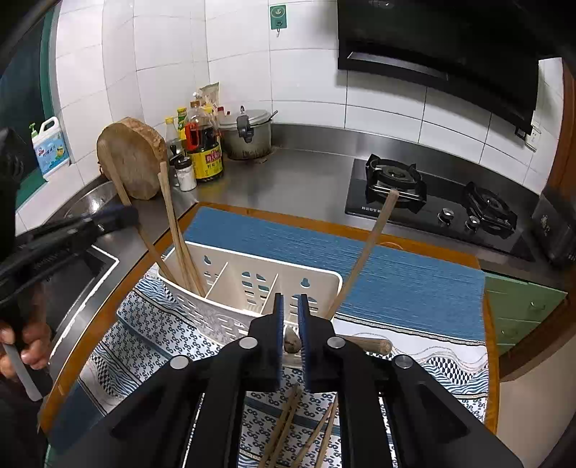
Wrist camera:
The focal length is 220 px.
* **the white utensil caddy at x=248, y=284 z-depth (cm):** 26
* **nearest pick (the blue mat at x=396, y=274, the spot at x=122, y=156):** blue mat at x=396, y=274
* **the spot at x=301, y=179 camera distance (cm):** 72
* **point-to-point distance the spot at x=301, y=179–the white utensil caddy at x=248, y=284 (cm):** 53
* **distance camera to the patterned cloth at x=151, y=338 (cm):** 29
